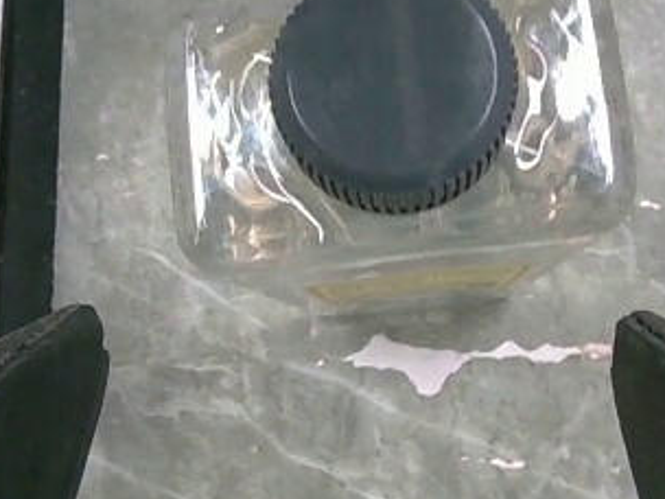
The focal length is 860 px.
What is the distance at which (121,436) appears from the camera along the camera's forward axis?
298 mm

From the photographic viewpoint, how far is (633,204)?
0.29 m

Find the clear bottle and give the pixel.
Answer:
(397, 138)

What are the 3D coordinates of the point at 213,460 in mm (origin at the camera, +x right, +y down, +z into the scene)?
(-39, 71, 294)

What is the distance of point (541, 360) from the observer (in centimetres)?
28.6

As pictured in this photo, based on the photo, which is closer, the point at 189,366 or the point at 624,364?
the point at 624,364

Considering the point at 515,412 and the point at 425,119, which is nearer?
the point at 425,119

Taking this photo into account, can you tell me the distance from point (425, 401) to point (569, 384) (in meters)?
0.05

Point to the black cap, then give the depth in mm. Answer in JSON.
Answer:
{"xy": [397, 84], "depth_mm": 118}

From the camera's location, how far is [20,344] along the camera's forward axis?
0.420 ft

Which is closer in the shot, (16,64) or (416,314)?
(416,314)

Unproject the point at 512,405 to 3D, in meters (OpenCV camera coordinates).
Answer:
(0.060, 0.052, 0.285)

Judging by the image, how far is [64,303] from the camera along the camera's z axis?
1.006 ft

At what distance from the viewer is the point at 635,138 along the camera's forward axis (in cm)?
29.1

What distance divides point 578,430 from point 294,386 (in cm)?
9.6

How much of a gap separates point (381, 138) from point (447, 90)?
1.1 centimetres

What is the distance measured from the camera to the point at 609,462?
0.28 meters

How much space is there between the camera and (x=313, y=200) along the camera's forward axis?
0.439 feet

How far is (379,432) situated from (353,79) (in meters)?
0.19
